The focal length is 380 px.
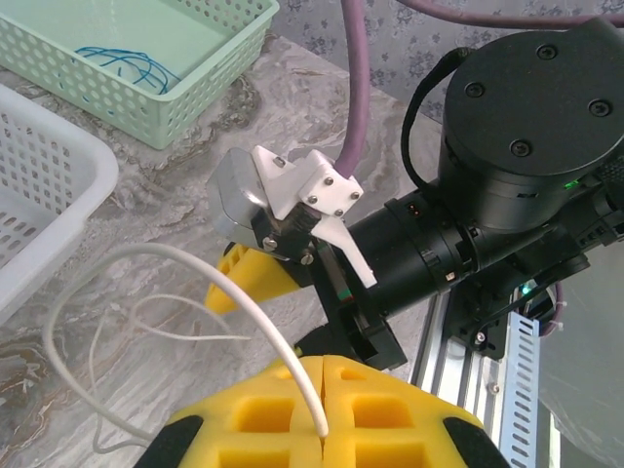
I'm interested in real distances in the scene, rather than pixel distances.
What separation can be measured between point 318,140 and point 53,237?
1.111 feet

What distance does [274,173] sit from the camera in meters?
0.156

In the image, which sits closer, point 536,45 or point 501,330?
point 536,45

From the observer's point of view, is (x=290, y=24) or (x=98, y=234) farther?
(x=290, y=24)

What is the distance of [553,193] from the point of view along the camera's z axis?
0.438 feet

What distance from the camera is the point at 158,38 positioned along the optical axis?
506 millimetres

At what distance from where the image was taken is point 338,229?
16.5 cm

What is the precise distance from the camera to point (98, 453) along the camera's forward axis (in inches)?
10.57

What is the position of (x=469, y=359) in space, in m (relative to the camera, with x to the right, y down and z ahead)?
(0.161, 0.131, 0.401)

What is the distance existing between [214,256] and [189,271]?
0.091 feet

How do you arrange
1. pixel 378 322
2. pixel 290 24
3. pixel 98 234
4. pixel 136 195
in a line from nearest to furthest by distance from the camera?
1. pixel 378 322
2. pixel 98 234
3. pixel 136 195
4. pixel 290 24

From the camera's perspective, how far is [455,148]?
13.5 centimetres

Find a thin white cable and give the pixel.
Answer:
(224, 283)

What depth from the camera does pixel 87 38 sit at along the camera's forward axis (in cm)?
46.7

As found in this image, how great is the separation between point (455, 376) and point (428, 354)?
3.4 centimetres

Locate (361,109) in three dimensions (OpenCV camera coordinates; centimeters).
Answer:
(1.6, -4.5, 13.7)

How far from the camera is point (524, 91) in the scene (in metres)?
0.130

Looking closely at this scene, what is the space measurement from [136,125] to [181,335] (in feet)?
0.733
